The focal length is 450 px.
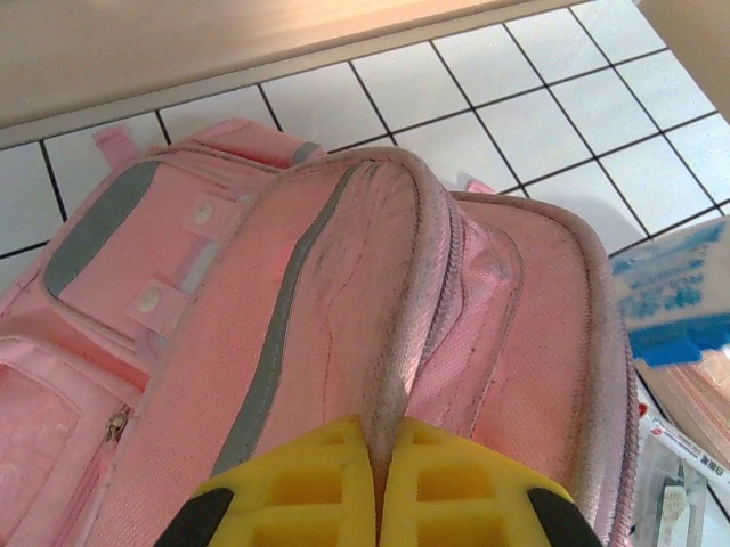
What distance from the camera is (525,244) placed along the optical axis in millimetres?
127

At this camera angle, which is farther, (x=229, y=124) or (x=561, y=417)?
(x=229, y=124)

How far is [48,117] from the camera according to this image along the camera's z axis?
403 mm

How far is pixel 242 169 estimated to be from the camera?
1.236 ft

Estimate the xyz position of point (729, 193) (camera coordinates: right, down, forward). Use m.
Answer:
(0.403, -0.091, 0.491)

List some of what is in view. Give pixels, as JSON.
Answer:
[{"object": "bag", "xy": [343, 286]}, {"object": "white-and-blue packet", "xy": [673, 291]}]

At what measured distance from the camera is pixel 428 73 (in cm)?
48.4

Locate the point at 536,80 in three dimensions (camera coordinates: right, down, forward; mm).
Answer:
(196, -221, 505)

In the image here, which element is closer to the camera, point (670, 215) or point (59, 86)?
point (59, 86)

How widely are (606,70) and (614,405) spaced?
1.844ft

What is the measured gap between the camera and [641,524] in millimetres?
348

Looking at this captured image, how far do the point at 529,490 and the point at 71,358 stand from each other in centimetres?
34.2

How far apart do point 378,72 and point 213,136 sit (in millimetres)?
189

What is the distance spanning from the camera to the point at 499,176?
0.452 meters

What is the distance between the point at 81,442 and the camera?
0.304 metres

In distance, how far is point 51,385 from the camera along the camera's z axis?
12.23 inches

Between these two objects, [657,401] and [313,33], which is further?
[313,33]

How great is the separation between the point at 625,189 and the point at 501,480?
49.3 cm
